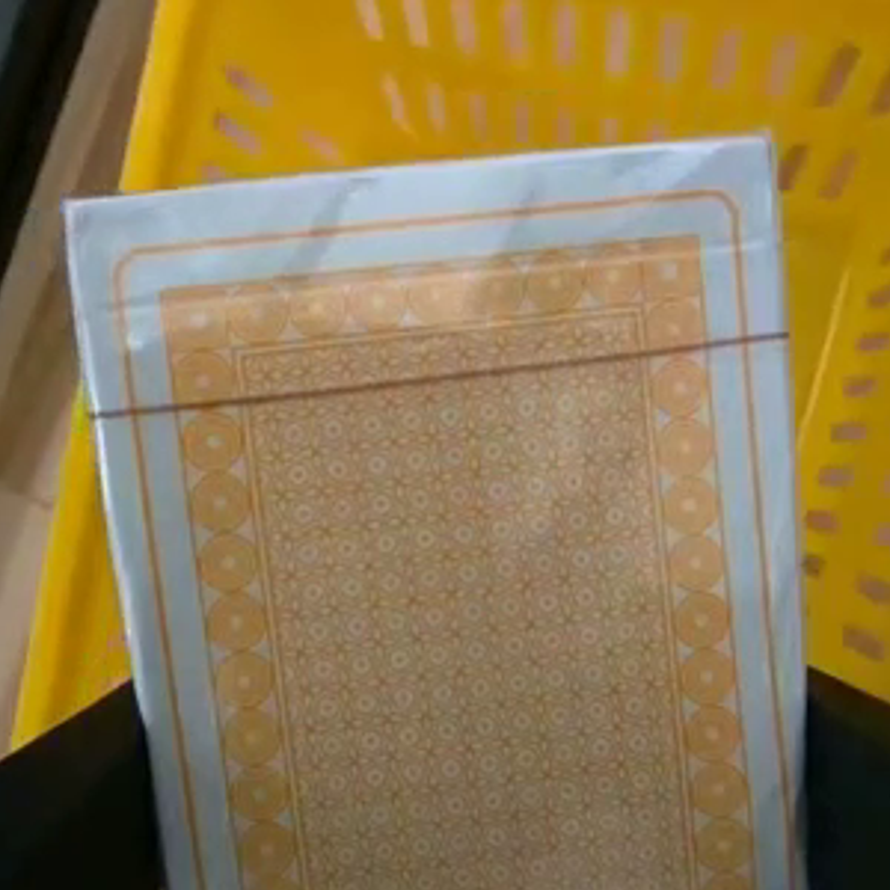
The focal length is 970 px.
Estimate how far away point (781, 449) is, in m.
0.087
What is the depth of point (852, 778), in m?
0.084
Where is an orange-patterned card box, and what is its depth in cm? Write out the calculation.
Position in the image: (455, 579)
Endpoints: (132, 647), (797, 590)
Size in pixels = sqrt((797 - 132)^2 + (647 - 590)^2) = 667 px
Physical size: about 6.1 cm
Distance = focal length * physical size / size in pixels = 970 * 6.1 / 667 = 8.9 cm
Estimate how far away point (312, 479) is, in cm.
8.6
